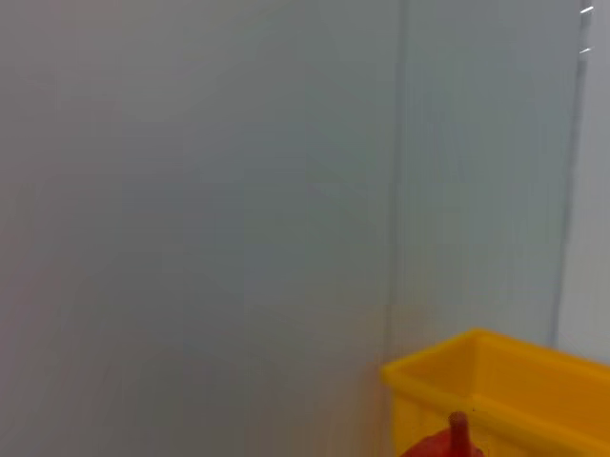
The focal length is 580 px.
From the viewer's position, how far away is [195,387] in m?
0.35

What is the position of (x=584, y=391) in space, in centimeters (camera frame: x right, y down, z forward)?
(22.2, 12.5, 45.5)

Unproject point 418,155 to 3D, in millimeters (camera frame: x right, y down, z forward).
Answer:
(106, -67, 515)

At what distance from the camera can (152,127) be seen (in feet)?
0.98

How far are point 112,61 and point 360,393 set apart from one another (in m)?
0.33

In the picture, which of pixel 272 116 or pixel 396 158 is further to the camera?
pixel 396 158

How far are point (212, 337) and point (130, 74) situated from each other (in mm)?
158

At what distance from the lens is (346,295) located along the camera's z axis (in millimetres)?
456

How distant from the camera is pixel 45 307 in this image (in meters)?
0.27

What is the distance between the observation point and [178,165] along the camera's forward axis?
0.32 meters

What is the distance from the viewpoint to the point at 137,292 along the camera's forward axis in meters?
0.31

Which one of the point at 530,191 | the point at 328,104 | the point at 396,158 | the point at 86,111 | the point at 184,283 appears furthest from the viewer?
the point at 530,191

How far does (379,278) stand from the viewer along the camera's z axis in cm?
49.1

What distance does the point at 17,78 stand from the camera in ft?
0.81

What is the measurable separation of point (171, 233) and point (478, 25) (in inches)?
15.46

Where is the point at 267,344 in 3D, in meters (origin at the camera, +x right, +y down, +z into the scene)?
(-0.021, 0.076, 0.391)

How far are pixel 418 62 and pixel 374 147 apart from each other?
3.70 inches

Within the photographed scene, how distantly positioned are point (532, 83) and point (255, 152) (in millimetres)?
430

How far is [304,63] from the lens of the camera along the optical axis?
383 millimetres

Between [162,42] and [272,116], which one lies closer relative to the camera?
[162,42]

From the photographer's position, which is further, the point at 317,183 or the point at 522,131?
the point at 522,131

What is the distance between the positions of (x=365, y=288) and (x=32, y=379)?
273 mm

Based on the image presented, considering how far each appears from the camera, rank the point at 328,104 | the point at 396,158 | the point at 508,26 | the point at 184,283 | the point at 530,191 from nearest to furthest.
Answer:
the point at 184,283, the point at 328,104, the point at 396,158, the point at 508,26, the point at 530,191
